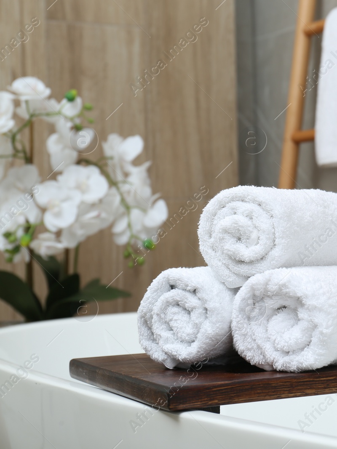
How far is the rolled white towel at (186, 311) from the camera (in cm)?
169.6
